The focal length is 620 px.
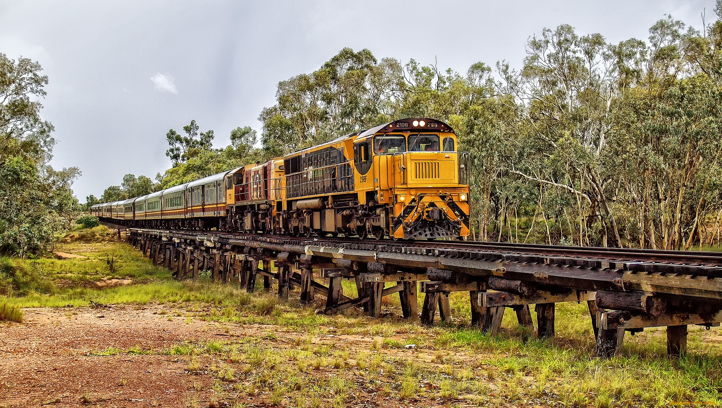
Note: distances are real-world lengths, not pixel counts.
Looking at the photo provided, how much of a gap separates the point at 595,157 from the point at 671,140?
14.4ft

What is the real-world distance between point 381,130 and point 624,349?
946 centimetres

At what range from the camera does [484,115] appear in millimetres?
36656

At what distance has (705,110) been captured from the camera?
24953 mm

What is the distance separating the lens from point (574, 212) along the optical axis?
1422 inches

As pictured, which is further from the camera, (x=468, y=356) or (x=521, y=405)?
(x=468, y=356)

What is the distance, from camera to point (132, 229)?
1957 inches

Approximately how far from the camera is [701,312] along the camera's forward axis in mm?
8078

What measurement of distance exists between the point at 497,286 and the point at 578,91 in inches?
1152

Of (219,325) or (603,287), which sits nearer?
(603,287)

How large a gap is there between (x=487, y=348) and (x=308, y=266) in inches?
326

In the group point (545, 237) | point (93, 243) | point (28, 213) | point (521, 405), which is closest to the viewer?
point (521, 405)

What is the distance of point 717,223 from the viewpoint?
34969 millimetres

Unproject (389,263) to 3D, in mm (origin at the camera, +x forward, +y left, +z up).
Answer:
(13773, -635, -1324)

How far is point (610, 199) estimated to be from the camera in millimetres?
36719

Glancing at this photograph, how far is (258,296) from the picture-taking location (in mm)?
21484

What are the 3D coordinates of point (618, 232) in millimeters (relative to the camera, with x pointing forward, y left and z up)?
(36969, -15294, -1673)

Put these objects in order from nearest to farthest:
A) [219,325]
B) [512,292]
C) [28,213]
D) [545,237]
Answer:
[512,292] → [219,325] → [28,213] → [545,237]

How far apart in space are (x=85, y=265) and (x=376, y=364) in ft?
111

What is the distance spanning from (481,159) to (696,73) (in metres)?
12.6

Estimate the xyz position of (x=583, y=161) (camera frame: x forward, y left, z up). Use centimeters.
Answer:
(2998, -1069, 205)

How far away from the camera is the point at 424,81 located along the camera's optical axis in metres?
51.8

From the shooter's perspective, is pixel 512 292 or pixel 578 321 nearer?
pixel 512 292
